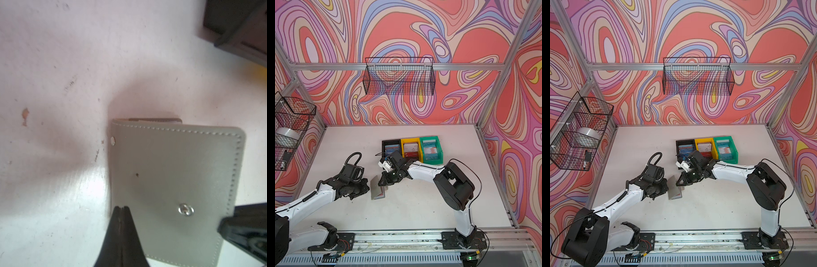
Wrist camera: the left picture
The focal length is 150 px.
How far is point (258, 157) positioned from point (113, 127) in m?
0.25

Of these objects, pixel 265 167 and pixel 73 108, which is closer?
pixel 73 108

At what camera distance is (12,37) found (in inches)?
3.06

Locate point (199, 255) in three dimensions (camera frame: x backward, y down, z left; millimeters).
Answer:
(-116, 84, -48)

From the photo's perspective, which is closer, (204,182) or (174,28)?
(204,182)

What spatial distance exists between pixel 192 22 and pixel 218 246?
168 millimetres

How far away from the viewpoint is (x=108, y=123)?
0.384 feet

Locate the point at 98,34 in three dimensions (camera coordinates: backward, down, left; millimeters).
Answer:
(-100, -64, 25)

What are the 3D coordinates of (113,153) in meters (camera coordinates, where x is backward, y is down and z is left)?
(-0.113, 0.014, 0.015)

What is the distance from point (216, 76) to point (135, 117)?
0.10 metres

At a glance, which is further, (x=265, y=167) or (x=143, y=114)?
(x=265, y=167)

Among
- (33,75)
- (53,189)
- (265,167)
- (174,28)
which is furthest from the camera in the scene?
(265,167)

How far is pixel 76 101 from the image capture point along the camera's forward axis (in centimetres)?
10.1

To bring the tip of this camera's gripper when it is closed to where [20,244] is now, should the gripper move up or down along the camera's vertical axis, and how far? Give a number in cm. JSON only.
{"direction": "down", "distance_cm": 2.7}

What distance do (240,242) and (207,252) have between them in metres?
0.02

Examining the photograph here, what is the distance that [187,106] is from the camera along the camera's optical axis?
0.502 ft

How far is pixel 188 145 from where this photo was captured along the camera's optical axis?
0.09 m

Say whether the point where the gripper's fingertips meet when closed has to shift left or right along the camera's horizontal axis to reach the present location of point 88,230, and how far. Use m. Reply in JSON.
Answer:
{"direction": "left", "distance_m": 0.031}

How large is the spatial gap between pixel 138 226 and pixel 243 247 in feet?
0.23

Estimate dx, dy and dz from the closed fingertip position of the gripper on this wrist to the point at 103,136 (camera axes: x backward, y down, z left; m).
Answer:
(-0.022, -0.047, 0.015)

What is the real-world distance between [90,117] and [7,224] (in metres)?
0.09

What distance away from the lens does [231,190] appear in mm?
97

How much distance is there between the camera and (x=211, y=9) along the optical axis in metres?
0.14

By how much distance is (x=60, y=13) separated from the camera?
8.7 cm

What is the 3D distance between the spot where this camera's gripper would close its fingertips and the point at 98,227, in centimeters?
5.3

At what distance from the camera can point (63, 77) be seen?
9.5 cm

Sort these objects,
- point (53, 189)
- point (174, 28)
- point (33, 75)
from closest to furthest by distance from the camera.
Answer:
point (33, 75) < point (53, 189) < point (174, 28)
